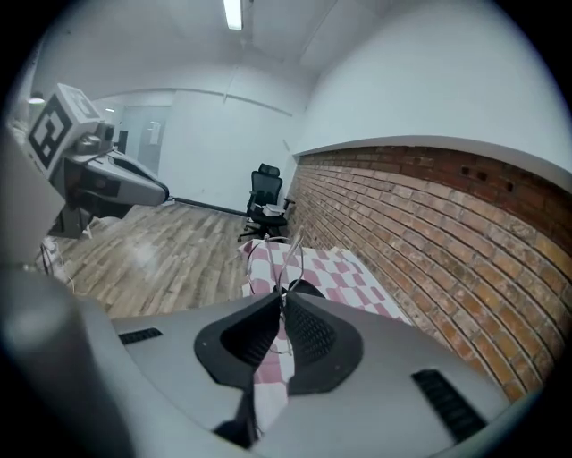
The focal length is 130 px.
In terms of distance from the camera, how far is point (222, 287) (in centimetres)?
112.7

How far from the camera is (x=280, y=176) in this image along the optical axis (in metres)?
2.477

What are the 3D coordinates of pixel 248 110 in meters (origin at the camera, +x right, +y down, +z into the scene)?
(-0.649, -2.070, 1.905)

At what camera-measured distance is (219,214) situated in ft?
8.233

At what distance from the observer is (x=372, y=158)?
0.756 meters

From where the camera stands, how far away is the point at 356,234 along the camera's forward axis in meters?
0.809

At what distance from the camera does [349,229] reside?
2.863 feet

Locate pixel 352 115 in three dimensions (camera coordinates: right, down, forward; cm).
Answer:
(50.4, -83.9, 78.2)

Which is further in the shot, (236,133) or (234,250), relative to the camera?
(236,133)

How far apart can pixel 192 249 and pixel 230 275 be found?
600 millimetres

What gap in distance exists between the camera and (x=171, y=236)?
1.429 meters

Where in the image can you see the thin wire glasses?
(289,260)

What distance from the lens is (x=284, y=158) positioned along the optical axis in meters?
2.395

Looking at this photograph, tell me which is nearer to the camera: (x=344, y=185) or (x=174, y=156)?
(x=344, y=185)

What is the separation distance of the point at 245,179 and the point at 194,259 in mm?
1727

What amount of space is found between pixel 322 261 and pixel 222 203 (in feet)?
8.176

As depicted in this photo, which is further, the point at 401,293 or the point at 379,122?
the point at 379,122

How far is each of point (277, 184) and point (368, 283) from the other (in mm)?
1961
